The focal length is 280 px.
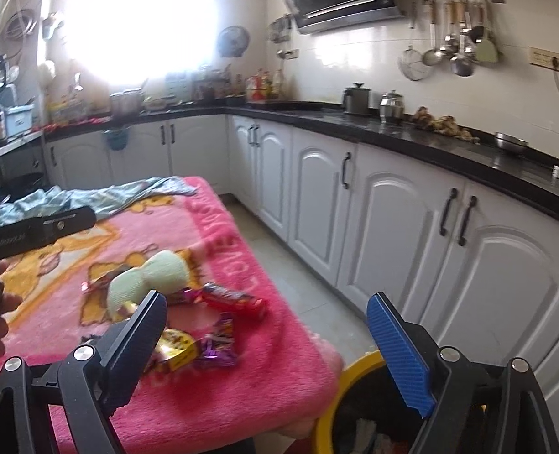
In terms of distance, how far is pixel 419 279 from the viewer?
0.728m

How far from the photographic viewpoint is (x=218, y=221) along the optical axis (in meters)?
0.576

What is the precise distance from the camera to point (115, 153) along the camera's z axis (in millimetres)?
1505

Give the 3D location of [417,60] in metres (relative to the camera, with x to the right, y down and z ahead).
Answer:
(0.653, -0.763, 1.016)

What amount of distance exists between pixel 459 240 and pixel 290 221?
0.866m

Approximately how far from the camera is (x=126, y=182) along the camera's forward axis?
161.0 centimetres

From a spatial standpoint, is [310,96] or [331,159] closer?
[331,159]

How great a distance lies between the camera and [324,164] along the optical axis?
3.355 feet

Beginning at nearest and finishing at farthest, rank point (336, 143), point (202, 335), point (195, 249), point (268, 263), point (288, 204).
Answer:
point (202, 335) → point (195, 249) → point (336, 143) → point (288, 204) → point (268, 263)

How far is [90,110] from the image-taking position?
5.419ft

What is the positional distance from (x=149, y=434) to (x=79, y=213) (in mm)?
213

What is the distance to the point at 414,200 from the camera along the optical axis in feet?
2.287

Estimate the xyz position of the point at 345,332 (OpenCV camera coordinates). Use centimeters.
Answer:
(26.2, 41.3, 102.5)

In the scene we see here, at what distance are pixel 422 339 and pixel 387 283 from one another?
83.6 centimetres

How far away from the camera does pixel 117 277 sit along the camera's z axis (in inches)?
14.36

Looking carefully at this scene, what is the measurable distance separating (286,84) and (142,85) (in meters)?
1.123

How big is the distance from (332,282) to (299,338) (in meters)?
0.840

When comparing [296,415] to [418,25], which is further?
[418,25]

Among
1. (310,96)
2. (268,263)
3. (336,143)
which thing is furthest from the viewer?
(310,96)

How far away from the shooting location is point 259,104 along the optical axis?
1.451 meters

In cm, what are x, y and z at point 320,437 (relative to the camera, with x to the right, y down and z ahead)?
(4.8, 23.1, 24.2)

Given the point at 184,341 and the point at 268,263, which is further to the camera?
the point at 268,263

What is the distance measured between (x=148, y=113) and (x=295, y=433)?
189.1cm
